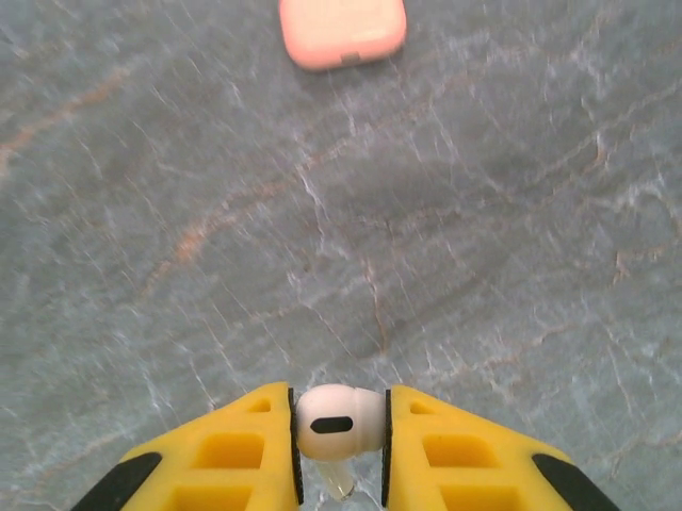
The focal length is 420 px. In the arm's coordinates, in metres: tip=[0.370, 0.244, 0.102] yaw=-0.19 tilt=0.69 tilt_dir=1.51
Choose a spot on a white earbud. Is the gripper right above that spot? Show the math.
White earbud: pixel (338, 418)
Where the gripper would land: (346, 408)
Gap right in the picture ≈ -0.001 m
Gap up in the picture ≈ 0.000 m
Picture right, in the arm's axes = (cos(yaw), sin(yaw)) = (cos(-0.19), sin(-0.19)) = (0.982, -0.189)
Picture up, in the arm's axes = (-sin(yaw), cos(yaw)) = (0.189, 0.982)
Move = gap right × picture right + gap up × picture up = -0.001 × (0.982, -0.189) + 0.000 × (0.189, 0.982) = (-0.001, 0.000) m
Goal = tip + move = (0.370, 0.244) + (-0.001, 0.000) = (0.369, 0.244) m
Length of the move = √((-0.001)² + 0.000²) = 0.001 m
Lined up (within 0.02 m)? 0.001 < 0.02, so yes
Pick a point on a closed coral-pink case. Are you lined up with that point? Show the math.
Closed coral-pink case: pixel (341, 30)
Where the gripper would land: (346, 408)
Gap right in the picture ≈ -0.009 m
Gap up in the picture ≈ 0.158 m
Picture right, in the arm's axes = (cos(yaw), sin(yaw)) = (cos(-0.19), sin(-0.19)) = (0.982, -0.189)
Picture up, in the arm's axes = (-sin(yaw), cos(yaw)) = (0.189, 0.982)
Move = gap right × picture right + gap up × picture up = -0.009 × (0.982, -0.189) + 0.158 × (0.189, 0.982) = (0.021, 0.157) m
Goal = tip + move = (0.370, 0.244) + (0.021, 0.157) = (0.391, 0.401) m
Length of the move = √(0.021² + 0.157²) = 0.158 m
Lined up (within 0.02 m)? 0.158 ≥ 0.02, so no
